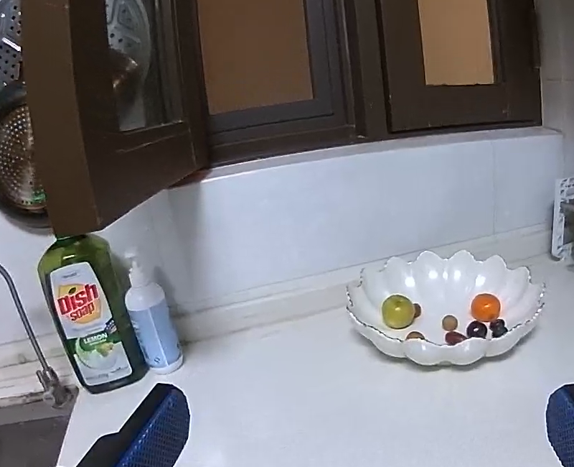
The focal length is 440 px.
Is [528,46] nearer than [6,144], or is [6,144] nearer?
[6,144]

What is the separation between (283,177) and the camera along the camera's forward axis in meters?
0.671

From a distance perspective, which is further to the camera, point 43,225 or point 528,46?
point 528,46

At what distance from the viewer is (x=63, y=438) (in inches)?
19.77

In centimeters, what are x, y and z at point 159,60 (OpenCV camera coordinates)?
(-18.1, -23.4, 55.7)

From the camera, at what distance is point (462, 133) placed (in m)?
0.765

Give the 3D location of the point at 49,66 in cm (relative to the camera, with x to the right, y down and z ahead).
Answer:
(-20.9, -14.2, 32.0)

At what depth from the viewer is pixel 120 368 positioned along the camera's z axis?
0.578 m

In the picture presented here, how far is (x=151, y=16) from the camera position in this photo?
1.760 ft

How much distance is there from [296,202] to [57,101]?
16.53 inches

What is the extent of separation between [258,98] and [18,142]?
42.8cm

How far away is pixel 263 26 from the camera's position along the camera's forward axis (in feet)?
2.453

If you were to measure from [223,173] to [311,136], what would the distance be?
199mm

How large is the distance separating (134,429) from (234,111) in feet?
2.404

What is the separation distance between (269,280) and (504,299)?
37.2 cm

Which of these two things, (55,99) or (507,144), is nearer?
(55,99)

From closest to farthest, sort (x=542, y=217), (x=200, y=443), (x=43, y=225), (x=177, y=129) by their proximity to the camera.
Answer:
(x=200, y=443) < (x=177, y=129) < (x=43, y=225) < (x=542, y=217)

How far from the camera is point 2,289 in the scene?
2.101 ft

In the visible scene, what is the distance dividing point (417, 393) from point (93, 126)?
0.450m

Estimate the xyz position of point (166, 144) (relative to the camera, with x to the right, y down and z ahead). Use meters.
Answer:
(-0.149, -0.108, 0.520)

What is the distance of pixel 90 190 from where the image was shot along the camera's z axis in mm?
351

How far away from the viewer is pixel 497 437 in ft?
1.256

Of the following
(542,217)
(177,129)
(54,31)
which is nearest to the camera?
(54,31)
